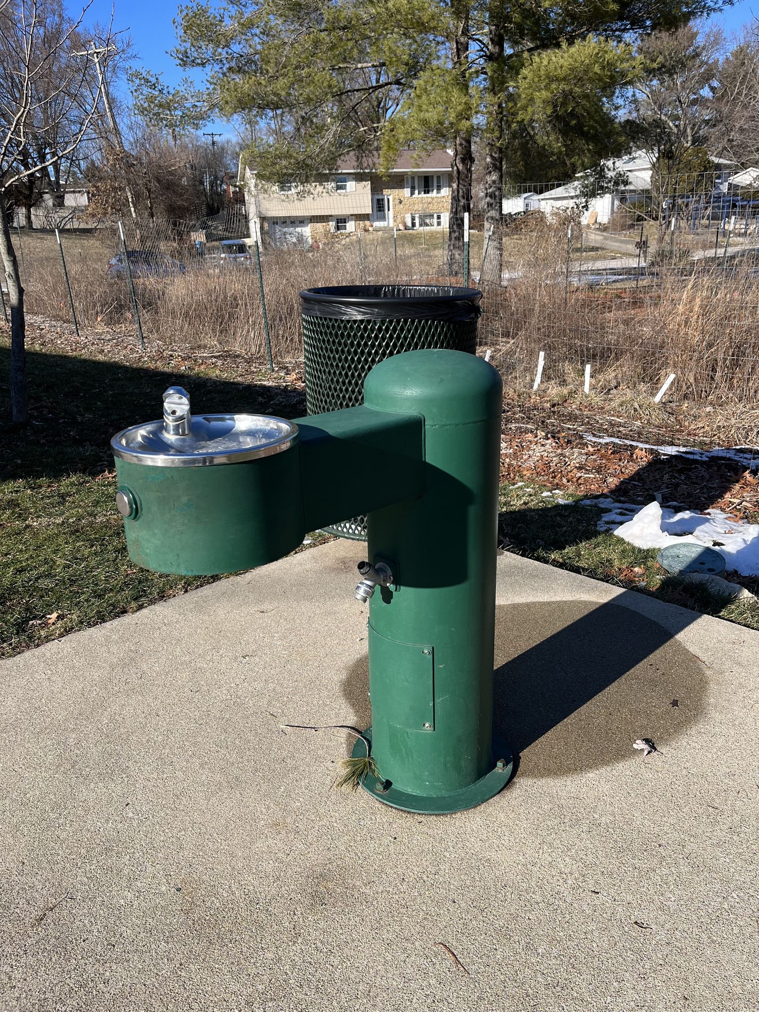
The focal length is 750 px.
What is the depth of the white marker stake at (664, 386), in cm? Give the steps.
Endpoints: (674, 373), (654, 402)
Actual size ≈ 35.2 cm
Apparent size = √((674 - 654)² + (402 - 373)²) = 35 px
Depth = focal length · actual size / apparent size = 750 · 35.2 / 35 = 754.3 cm
